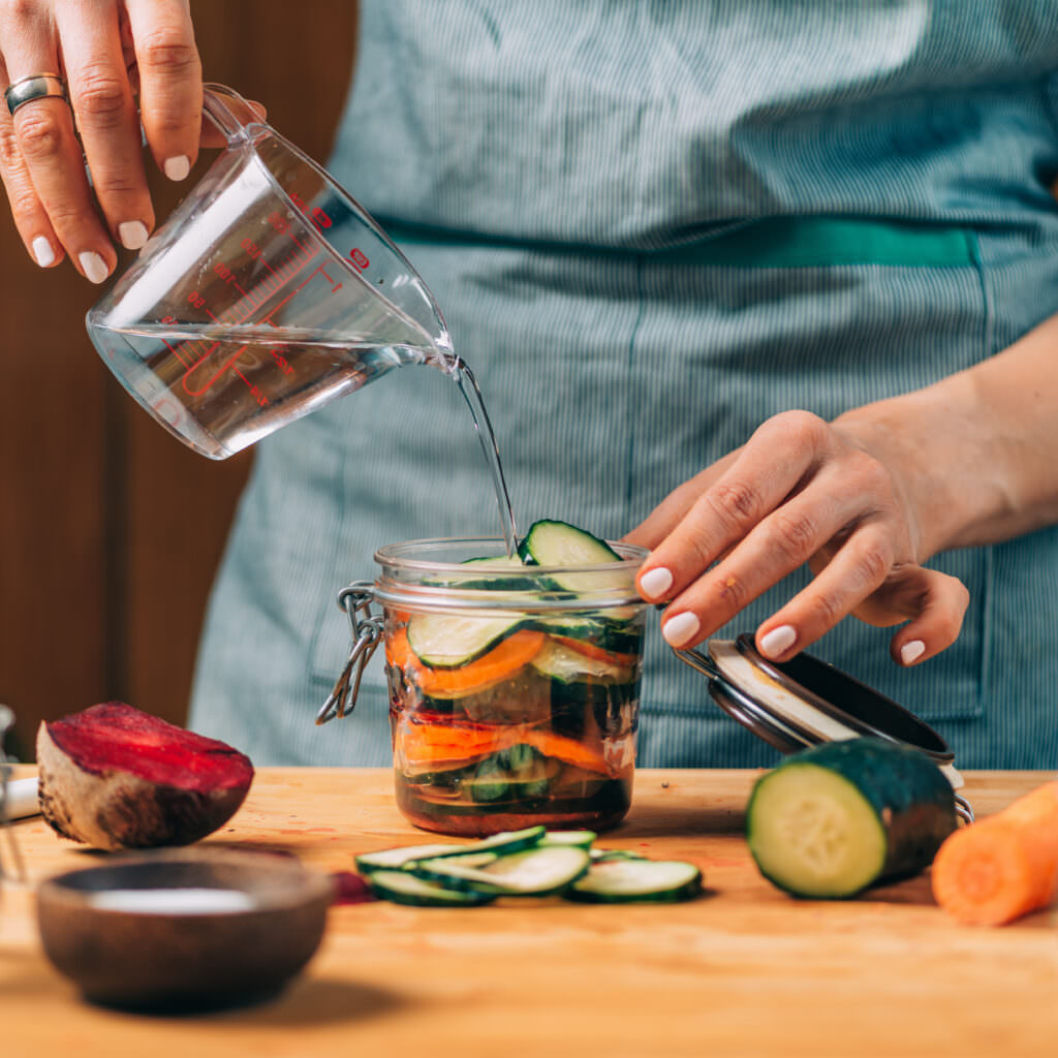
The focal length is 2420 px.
Measure the wooden bowl at pixel [182, 927] for me, longest side.
Options: 0.083 m | 0.137 m
Answer:
0.083 m
the glass measuring cup at pixel [260, 297], width
Options: 0.110 m | 0.210 m | 0.057 m
Answer:
0.110 m
Can you tell me which is farther away, the glass jar lid at pixel [812, 703] or the wooden bowl at pixel [182, 927]?
Options: the glass jar lid | the wooden bowl
Answer:
the glass jar lid
Teleop here, how wide is the glass jar at pixel [507, 685] so I can set the jaws?
Options: 0.068 m | 0.105 m
Answer:
0.105 m
